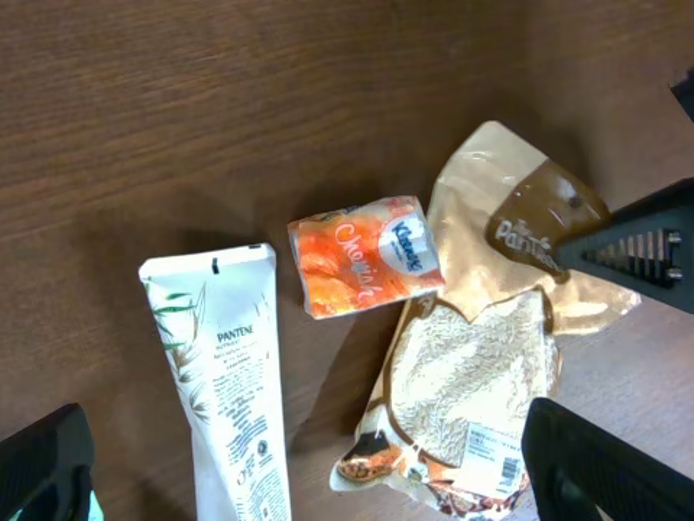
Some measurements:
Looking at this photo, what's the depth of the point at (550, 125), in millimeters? about 326 millimetres
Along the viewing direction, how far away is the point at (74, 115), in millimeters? about 213 millimetres
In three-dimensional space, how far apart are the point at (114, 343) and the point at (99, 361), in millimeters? about 11 millimetres
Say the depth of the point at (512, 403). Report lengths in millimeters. about 311 millimetres
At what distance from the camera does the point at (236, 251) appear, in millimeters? about 234 millimetres
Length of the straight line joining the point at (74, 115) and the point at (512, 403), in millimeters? about 302 millimetres
